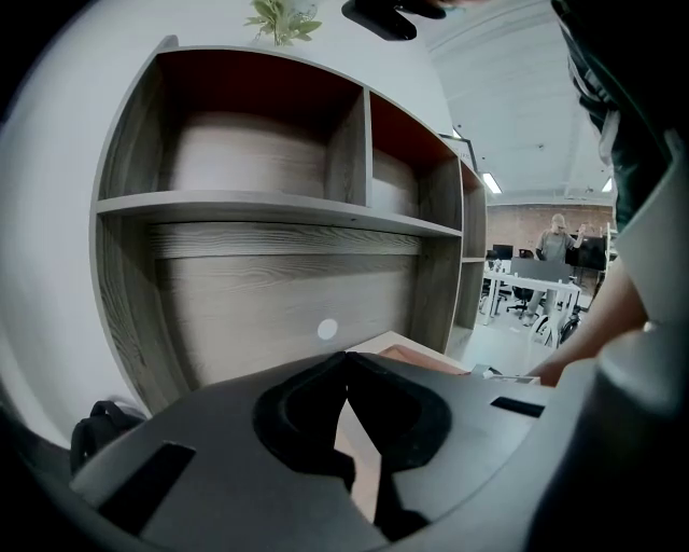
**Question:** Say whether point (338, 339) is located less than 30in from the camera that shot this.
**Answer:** yes

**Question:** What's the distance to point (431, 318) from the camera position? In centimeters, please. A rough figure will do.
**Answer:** ~46cm

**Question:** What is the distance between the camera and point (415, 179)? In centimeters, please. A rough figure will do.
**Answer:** ~44cm

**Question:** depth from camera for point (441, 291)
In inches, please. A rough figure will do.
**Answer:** ~17in

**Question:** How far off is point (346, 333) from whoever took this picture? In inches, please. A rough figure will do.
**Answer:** ~15in

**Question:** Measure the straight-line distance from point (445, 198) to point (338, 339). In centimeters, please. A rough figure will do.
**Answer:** ~47cm

